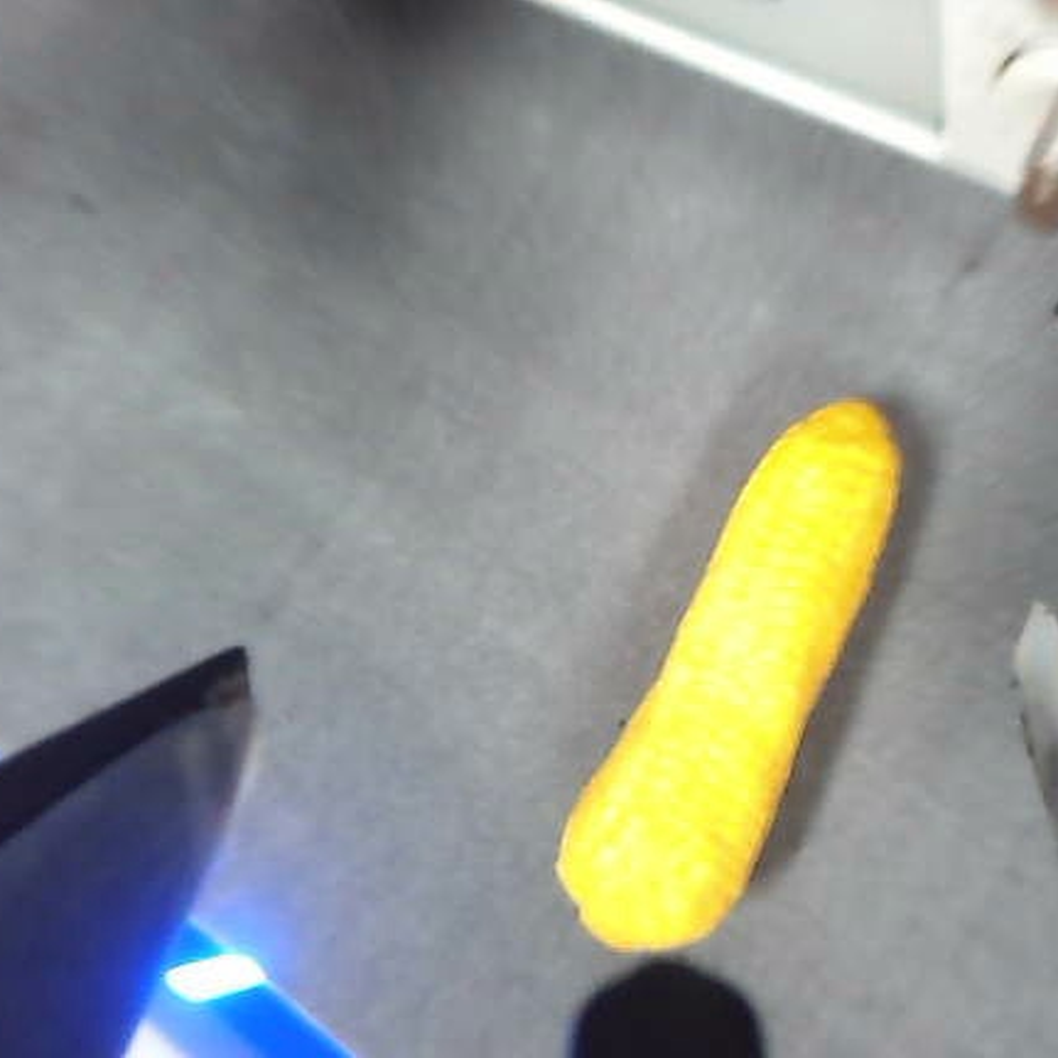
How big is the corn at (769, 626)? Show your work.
True size ~ 13.8 cm
Opposite edges: (610, 946), (878, 410)
Size in pixels = sqrt((878 - 610)**2 + (946 - 410)**2) = 599 px
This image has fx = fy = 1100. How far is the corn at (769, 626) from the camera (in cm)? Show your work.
Distance = focal length * true size / size in pixels = 1100 * 13.8 / 599 = 25.3 cm
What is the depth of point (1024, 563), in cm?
26.7
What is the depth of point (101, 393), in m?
0.34
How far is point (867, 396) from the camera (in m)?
0.28
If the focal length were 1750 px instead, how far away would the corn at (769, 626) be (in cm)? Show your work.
Distance = focal length * true size / size in pixels = 1750 * 13.8 / 599 = 40.3 cm
